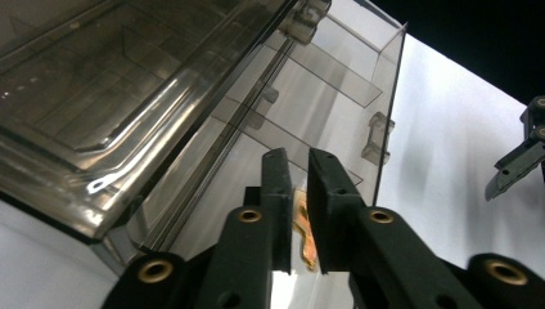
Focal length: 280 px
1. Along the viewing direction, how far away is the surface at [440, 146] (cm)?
25.0
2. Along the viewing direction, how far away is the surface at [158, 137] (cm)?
5.3
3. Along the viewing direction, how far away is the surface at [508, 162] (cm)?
16.3
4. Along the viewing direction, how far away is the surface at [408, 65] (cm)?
29.8
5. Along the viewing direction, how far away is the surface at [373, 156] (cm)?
14.5
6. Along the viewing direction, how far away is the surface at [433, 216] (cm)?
20.8
